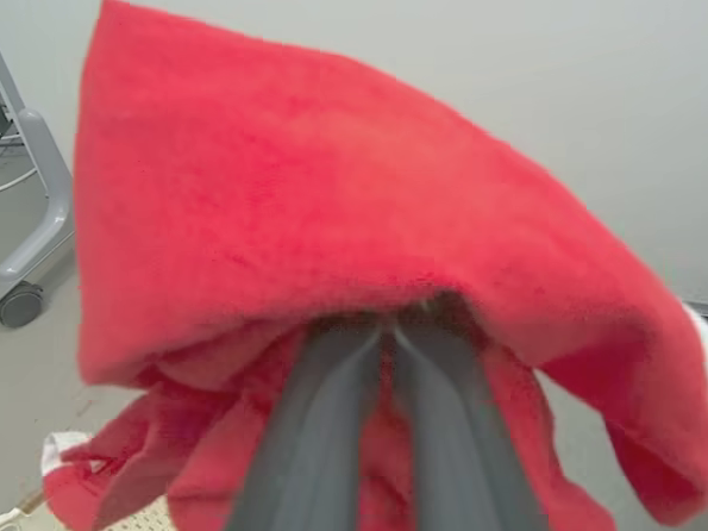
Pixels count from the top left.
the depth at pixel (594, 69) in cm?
Approx. 52.0 cm

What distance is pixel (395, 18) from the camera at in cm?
Approx. 55.1 cm

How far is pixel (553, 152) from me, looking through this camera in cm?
Approx. 59.5 cm

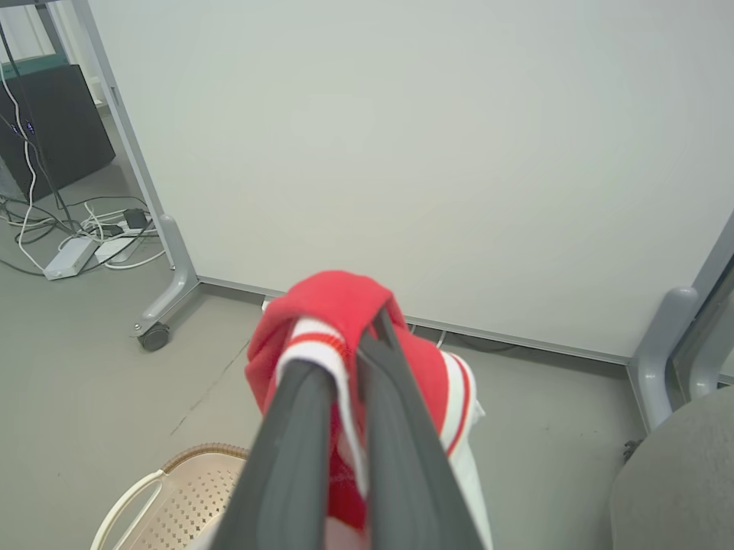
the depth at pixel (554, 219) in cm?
Approx. 55.6 cm

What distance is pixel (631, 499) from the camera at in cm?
Approx. 39.3 cm

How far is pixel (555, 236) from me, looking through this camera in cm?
Approx. 57.2 cm

